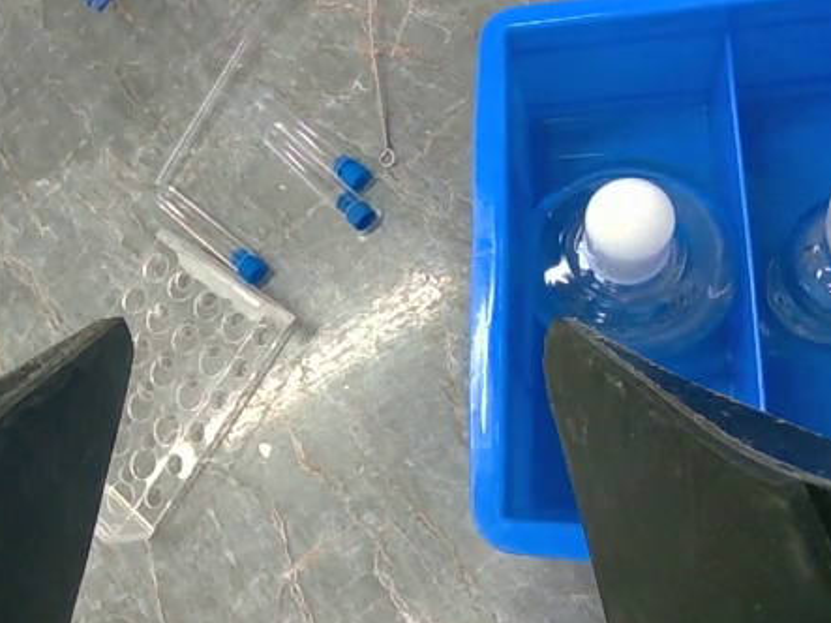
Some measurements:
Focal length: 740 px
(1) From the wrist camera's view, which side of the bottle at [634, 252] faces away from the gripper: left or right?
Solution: Right.
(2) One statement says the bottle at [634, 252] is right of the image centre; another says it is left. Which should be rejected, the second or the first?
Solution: The second.
